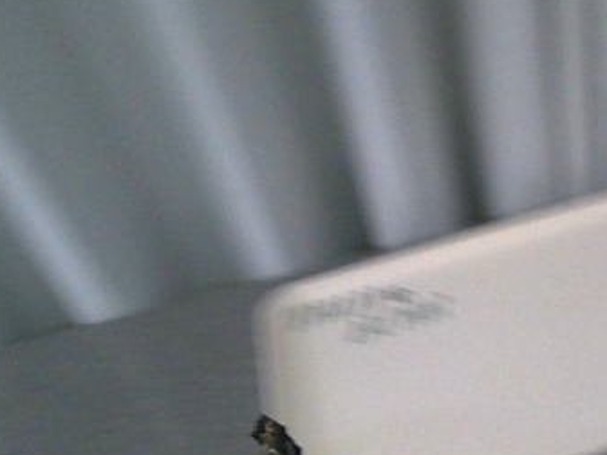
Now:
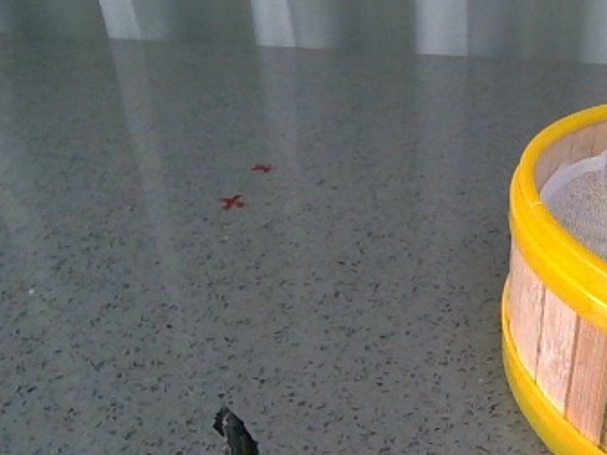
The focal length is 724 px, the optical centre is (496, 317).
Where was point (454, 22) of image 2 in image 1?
[93, 274]
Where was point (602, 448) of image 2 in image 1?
out of view
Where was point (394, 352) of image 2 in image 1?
out of view
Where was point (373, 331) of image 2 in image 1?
out of view
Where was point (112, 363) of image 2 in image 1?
out of view
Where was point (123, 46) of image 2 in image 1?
out of view
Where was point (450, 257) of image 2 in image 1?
out of view
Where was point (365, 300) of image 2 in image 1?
out of view
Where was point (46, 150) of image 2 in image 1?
out of view
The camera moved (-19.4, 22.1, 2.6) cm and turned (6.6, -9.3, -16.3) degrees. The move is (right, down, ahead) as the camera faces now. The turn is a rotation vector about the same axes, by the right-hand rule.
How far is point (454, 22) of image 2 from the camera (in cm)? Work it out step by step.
Same point in image 1: (93, 274)
Lens distortion: small
Corrected for the turn = (93, 274) rotated by (-6.6, 9.3, 16.3) degrees = (251, 270)
Parallax in y = 270 - 22 = 248 px
Pixels from centre = 270 - 317 = -47 px
Depth = (focal length × move down - pixels from centre × move ahead) / parallax = (724 × 22.1 - (-47) × 2.6) / 248 = (16000.4 - (-122.2)) / 248 = 16122.6 / 248 = 65.0 cm
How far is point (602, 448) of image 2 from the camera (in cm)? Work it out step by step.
Same point in image 1: out of view, so can't triangulate
Estimated depth ≈ 19.9 cm
